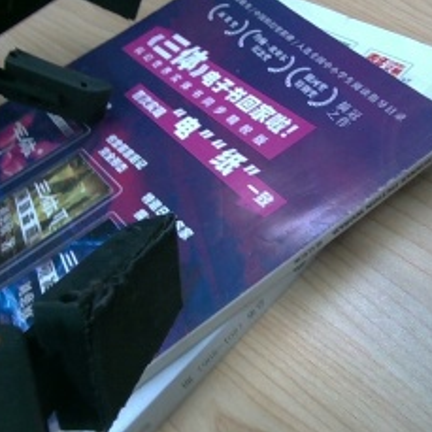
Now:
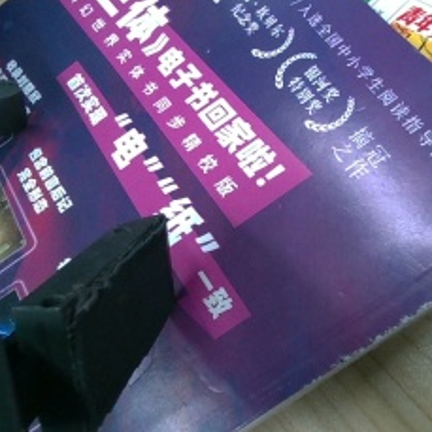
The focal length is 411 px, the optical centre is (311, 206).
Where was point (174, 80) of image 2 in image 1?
[215, 88]
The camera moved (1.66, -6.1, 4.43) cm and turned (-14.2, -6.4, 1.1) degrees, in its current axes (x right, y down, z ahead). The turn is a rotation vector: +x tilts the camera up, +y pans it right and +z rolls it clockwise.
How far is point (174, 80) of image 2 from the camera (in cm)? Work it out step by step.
Same point in image 1: (215, 88)
Lens distortion: small
With the camera's turn undone = (215, 88) rotated by (14.2, 6.4, -1.1) degrees = (251, -28)
Parallax in y = -28 - 80 = -108 px
Pixels from centre = -28 - 206 = -234 px
Depth = (focal length * move down - pixels from centre * move ahead) / parallax = (411 * (-6.1) - (-234) * 4.43) / (-108) = (-2507.1 - (-1036.62)) / (-108) = -1470.48 / (-108) = 13.6 cm
